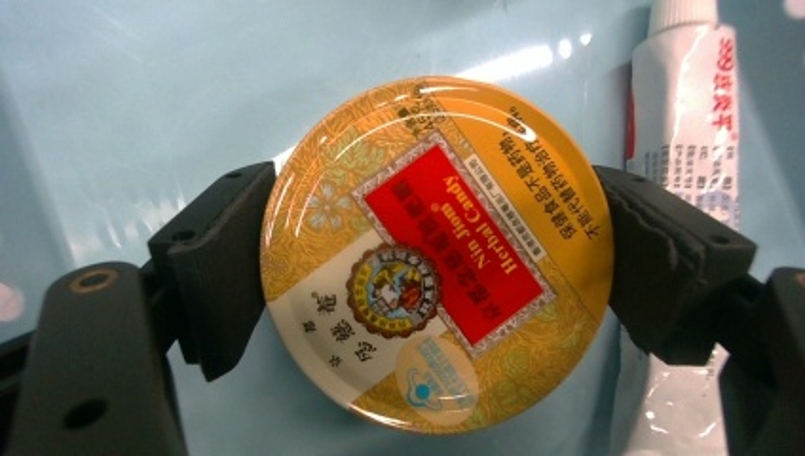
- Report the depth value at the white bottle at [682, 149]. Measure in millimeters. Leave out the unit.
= 97
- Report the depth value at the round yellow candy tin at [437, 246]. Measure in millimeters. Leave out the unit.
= 73
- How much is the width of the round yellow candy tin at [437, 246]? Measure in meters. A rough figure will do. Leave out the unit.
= 0.06
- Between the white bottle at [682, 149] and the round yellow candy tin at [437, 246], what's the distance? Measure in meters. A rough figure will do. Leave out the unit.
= 0.07
